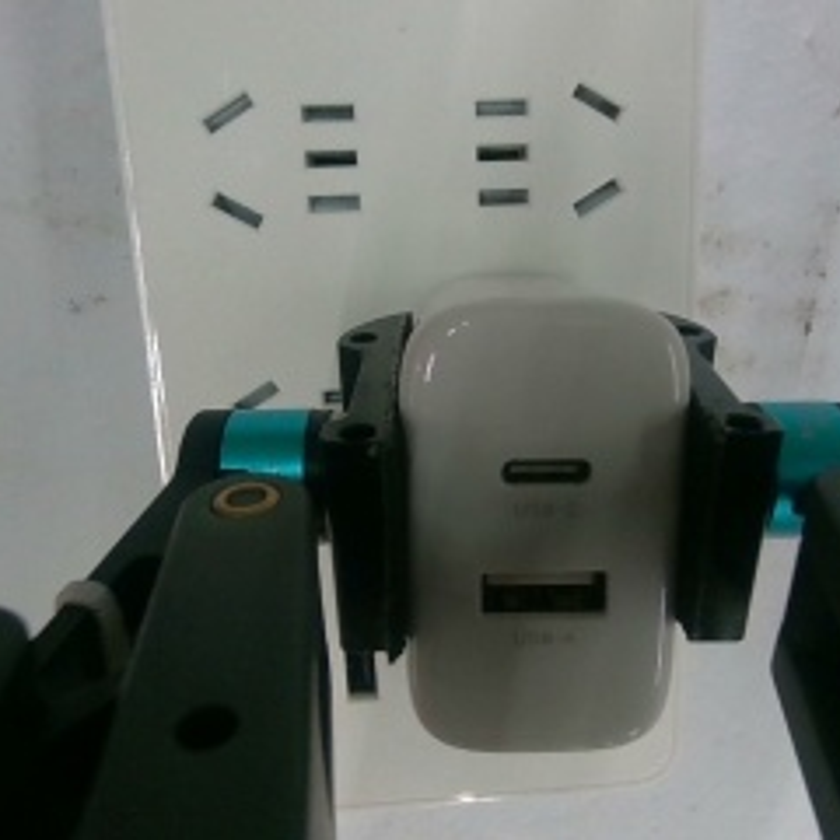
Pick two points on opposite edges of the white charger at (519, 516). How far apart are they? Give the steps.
Actual size ≈ 3.2 cm
Opposite edges: (411, 516), (677, 516)
Size in pixels = 677 - 411 = 266 px
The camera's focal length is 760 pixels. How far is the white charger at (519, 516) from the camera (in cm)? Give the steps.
Distance from the camera = focal length × actual size / size in pixels = 760 × 3.2 / 266 = 9.1 cm
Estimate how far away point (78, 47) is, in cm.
13.0
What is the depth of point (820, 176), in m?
0.14
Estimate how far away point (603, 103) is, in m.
0.11
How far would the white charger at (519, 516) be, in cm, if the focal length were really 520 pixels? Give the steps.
Distance from the camera = focal length × actual size / size in pixels = 520 × 3.2 / 266 = 6.3 cm
